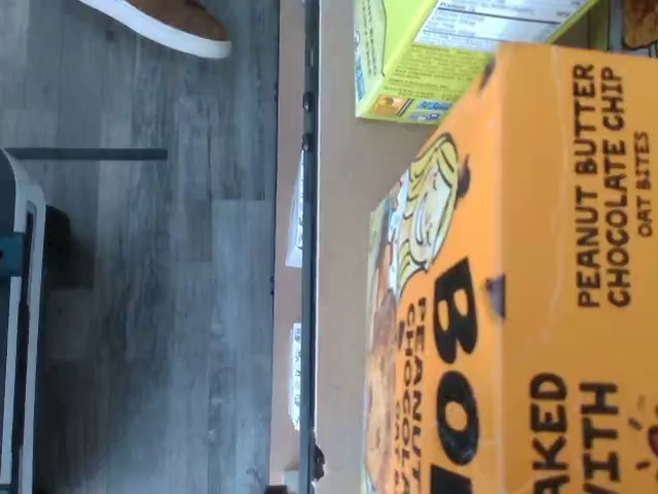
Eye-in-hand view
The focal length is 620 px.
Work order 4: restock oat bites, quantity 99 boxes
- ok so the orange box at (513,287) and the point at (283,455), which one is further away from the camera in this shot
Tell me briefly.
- The point at (283,455).
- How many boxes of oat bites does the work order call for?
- 99 boxes
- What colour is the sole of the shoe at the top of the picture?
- white
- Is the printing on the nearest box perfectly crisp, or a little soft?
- a little soft
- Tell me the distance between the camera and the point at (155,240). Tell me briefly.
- Its depth is about 99.5 centimetres.
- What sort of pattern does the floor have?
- grey wood-look planks
